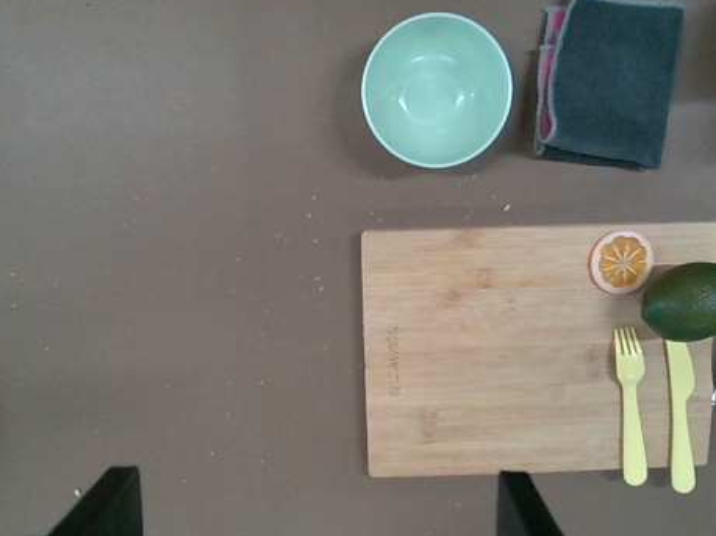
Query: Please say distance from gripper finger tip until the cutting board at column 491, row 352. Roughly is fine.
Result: 16 inches
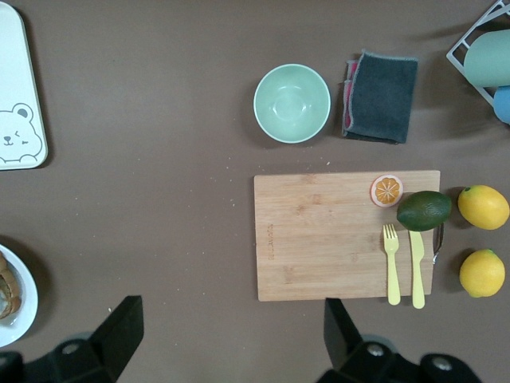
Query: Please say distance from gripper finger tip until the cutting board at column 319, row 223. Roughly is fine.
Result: 16 inches
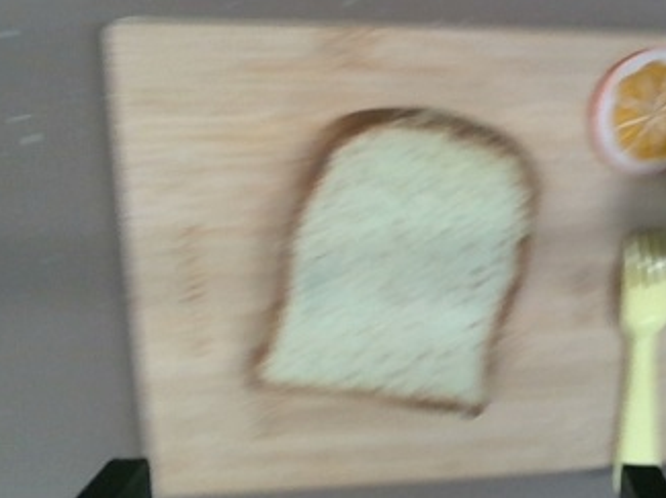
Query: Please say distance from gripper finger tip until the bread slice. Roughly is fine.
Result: 8 inches
